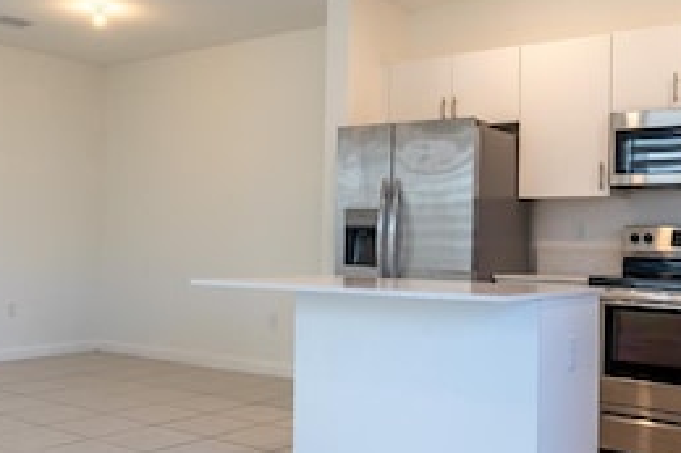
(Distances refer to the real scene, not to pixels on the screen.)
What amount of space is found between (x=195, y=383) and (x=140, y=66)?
3.14 metres

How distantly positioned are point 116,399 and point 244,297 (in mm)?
1514

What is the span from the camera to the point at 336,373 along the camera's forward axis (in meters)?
3.38

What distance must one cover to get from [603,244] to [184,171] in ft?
12.2

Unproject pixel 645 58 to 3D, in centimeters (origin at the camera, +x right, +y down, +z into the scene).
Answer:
(164, -91, 450)

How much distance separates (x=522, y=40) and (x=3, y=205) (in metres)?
4.53

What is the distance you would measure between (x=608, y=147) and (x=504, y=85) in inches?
29.2

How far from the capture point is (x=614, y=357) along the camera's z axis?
171 inches

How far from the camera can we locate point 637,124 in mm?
4481

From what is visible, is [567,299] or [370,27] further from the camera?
[370,27]

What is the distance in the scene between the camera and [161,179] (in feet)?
24.0

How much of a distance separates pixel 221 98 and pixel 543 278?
3.51 m

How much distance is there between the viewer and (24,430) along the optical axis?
4448 mm

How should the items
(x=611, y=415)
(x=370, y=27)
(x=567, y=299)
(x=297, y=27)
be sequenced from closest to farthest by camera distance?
(x=567, y=299) < (x=611, y=415) < (x=370, y=27) < (x=297, y=27)

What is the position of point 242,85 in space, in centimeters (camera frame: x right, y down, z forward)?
(-84, -119, 680)

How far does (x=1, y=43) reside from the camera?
22.5 feet

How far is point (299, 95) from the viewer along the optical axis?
6.41 meters

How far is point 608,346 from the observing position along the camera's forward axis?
14.3 feet

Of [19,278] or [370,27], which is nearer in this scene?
[370,27]

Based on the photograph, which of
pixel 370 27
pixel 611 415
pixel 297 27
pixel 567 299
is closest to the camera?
pixel 567 299

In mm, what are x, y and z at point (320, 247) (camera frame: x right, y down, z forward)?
(-161, 157, 6153)

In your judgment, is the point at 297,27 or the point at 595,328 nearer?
the point at 595,328

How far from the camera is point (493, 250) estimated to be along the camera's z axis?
4.75 m
